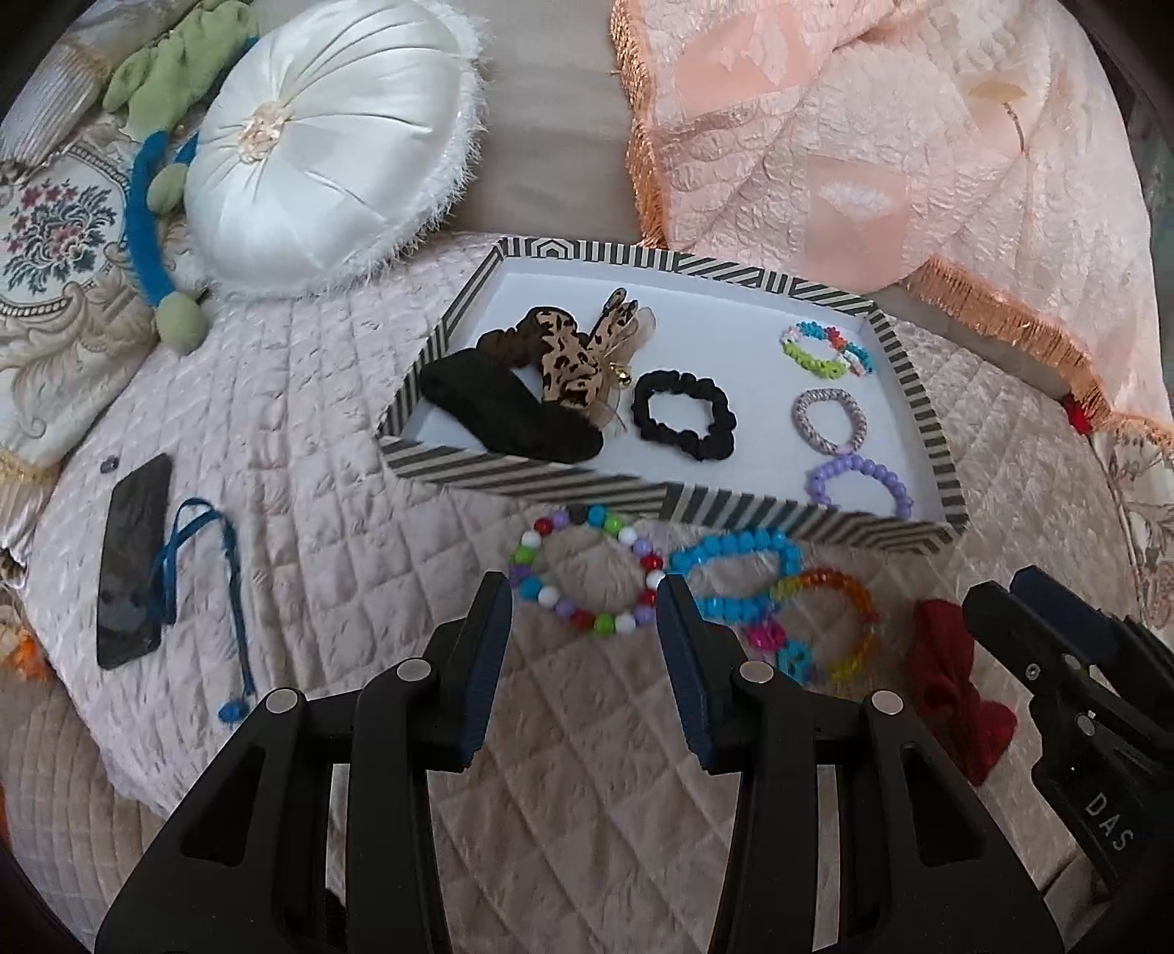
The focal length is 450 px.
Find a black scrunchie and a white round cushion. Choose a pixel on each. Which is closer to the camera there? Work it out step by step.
Black scrunchie: pixel (715, 445), depth ≈ 24.2 cm
White round cushion: pixel (336, 140), depth ≈ 26.7 cm
Comparison: 24.2 < 26.7
Closer: black scrunchie
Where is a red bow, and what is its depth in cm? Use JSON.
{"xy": [939, 647], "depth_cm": 15.9}
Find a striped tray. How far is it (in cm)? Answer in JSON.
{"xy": [544, 481], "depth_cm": 21.3}
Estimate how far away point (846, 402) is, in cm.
27.5
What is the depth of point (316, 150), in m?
0.269
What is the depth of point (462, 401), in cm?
22.5
